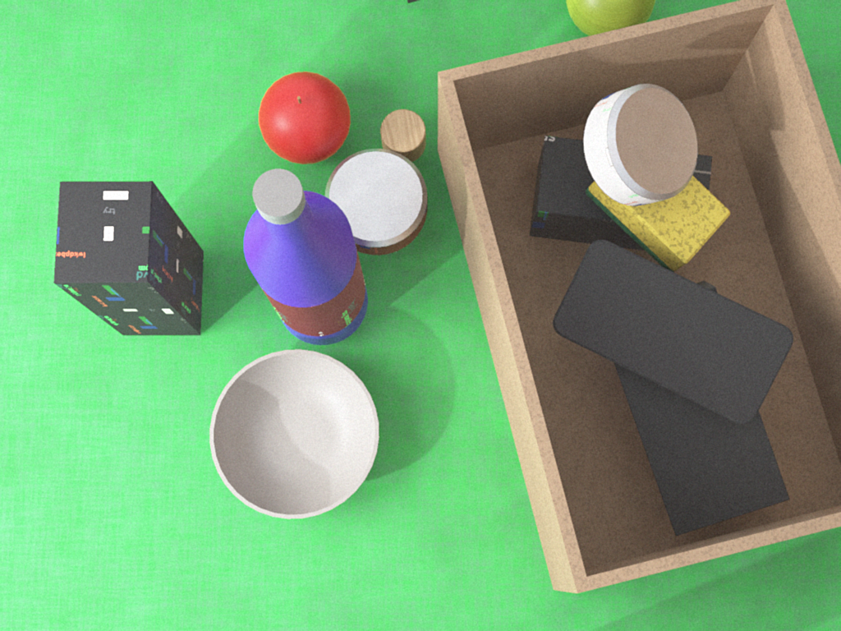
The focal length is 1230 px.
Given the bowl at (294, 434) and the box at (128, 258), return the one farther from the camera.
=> bowl
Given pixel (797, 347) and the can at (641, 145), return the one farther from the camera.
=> pixel (797, 347)
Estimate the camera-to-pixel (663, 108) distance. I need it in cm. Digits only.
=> 89.3
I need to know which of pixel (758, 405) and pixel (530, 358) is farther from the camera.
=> pixel (530, 358)
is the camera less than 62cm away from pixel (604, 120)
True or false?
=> false
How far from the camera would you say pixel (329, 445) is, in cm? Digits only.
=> 100.7
